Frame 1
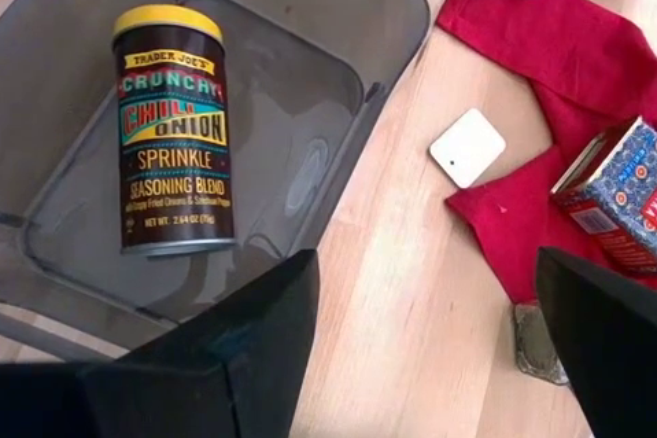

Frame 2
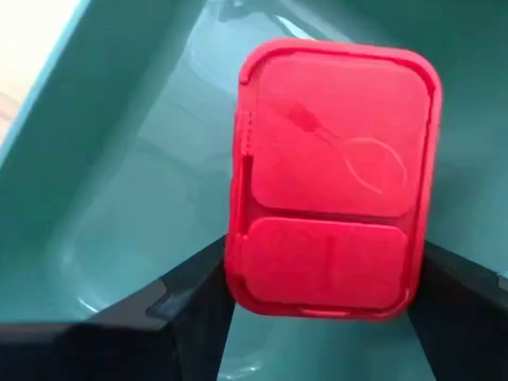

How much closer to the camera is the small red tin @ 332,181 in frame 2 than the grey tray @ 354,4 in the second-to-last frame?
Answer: 212 mm
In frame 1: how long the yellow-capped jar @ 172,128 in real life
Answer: 112 mm
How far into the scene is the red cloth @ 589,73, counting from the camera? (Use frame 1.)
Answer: 312 mm
